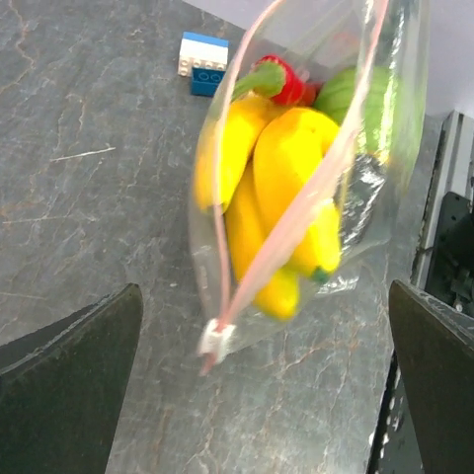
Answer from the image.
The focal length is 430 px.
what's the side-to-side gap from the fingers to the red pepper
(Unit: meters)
right by 0.005 m
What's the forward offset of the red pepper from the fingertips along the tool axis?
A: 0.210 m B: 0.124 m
B
